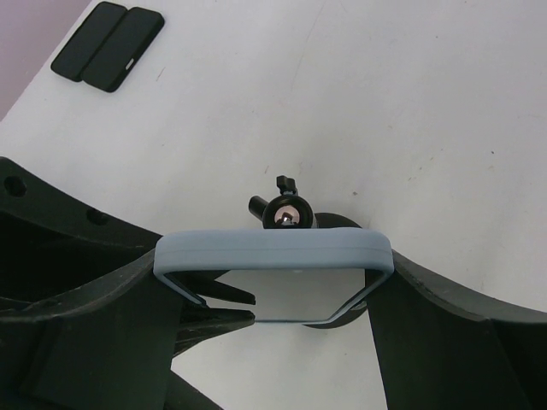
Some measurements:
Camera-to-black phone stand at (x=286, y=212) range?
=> Estimated at 0.175 metres.
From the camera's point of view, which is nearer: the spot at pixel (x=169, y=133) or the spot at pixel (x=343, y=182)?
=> The spot at pixel (x=343, y=182) is nearer.
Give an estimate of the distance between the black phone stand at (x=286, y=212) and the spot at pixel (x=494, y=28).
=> Around 0.373 metres, point to point.
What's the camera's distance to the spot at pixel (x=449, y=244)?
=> 0.312 metres from the camera.
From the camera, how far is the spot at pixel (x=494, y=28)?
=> Somewhere near 0.374 metres.
